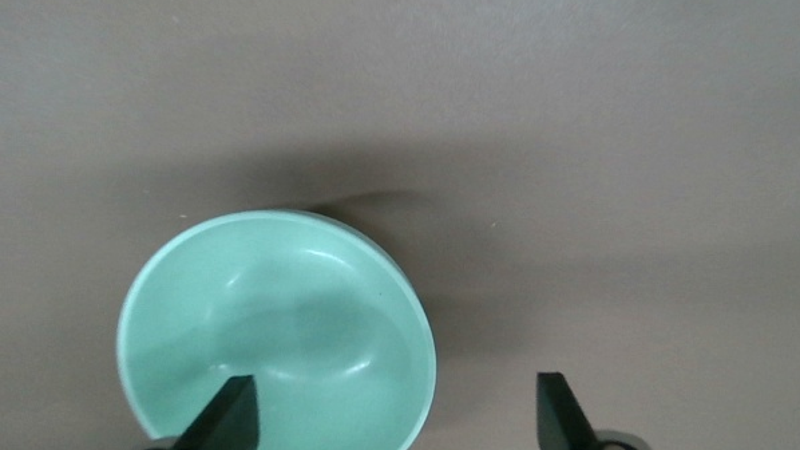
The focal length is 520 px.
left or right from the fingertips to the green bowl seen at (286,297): left
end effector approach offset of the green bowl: 95 mm
